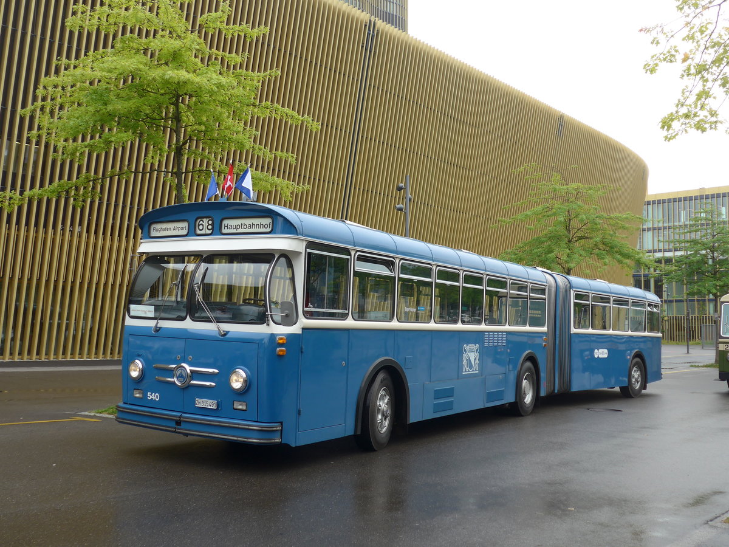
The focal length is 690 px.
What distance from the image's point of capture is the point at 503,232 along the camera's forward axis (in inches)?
1524

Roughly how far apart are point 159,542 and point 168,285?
11.5 feet

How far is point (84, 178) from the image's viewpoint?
12188 mm

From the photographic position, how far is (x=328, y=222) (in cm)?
816

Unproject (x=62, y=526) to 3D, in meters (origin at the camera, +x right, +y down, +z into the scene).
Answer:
(-2.34, 1.96, 5.39)

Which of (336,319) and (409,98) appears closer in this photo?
(336,319)

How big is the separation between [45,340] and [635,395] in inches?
677

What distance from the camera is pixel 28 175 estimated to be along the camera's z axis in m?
21.0

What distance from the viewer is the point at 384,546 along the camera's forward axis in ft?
17.0

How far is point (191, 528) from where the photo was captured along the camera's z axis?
17.8ft

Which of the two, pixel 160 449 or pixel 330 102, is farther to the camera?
pixel 330 102

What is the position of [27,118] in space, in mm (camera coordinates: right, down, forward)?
(-10183, -4666, 20938)

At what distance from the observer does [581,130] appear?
43688 mm

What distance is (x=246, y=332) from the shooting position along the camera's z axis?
730cm

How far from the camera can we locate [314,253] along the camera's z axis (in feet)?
25.4

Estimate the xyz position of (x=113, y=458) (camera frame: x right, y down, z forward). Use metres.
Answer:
(-2.89, 2.13, 7.99)

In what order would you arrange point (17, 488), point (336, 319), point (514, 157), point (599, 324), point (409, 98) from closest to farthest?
point (17, 488), point (336, 319), point (599, 324), point (409, 98), point (514, 157)

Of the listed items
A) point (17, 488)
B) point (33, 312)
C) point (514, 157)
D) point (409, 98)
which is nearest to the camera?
point (17, 488)

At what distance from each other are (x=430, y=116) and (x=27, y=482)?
28.6 metres

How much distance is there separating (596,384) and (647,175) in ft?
143

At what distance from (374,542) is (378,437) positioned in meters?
3.57

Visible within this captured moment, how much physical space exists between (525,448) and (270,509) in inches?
181

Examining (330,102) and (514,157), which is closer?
(330,102)
